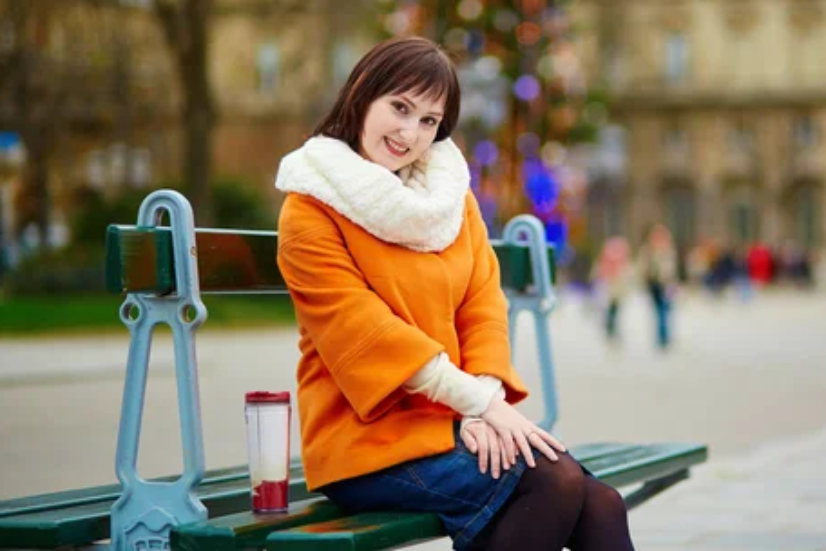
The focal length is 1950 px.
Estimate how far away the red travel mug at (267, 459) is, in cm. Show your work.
Opposite edges: (267, 390), (267, 513)
Actual size ≈ 26.4 cm
Size in pixels = 513 - 390 = 123 px
Depth = focal length · actual size / size in pixels = 1950 · 26.4 / 123 = 418.5 cm
